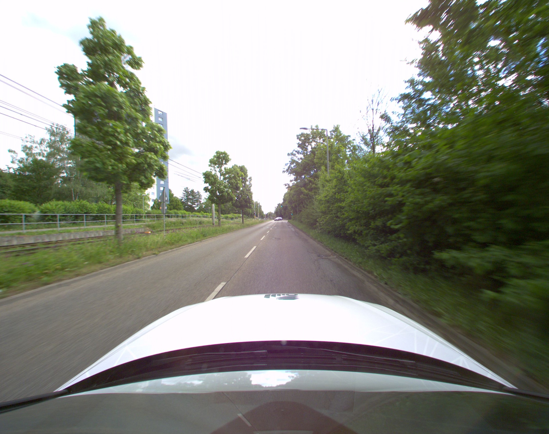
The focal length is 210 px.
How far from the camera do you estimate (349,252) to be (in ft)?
22.8

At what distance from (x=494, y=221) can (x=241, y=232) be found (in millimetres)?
19523

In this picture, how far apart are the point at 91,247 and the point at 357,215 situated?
9.48 meters

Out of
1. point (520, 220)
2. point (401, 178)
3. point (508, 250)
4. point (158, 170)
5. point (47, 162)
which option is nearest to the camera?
point (508, 250)

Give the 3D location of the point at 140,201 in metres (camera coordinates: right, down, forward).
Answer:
(-34.00, -3.57, 50.51)

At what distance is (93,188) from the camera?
41.2 metres

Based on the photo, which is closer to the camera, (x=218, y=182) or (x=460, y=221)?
(x=460, y=221)

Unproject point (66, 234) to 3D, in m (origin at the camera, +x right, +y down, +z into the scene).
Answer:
(-15.44, 1.36, 14.98)

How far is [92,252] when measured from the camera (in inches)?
261

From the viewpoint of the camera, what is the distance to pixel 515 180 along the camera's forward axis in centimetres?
268

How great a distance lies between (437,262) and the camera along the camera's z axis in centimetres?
472

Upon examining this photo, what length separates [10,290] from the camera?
4.03m

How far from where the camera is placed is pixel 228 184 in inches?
823

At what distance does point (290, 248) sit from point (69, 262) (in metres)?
7.65

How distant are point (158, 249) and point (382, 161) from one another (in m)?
9.30

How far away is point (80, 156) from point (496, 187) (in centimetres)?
1049

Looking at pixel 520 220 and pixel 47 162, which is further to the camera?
pixel 47 162

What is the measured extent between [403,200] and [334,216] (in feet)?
21.0

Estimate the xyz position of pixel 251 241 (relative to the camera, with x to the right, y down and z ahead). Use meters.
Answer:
(-1.65, 1.61, 12.84)

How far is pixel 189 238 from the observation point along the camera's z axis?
1259 cm

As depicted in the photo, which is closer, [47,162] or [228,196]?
[228,196]

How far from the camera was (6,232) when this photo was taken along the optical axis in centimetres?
1406

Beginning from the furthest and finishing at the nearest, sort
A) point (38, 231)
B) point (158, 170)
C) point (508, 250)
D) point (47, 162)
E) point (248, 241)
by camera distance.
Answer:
point (47, 162) → point (38, 231) → point (248, 241) → point (158, 170) → point (508, 250)
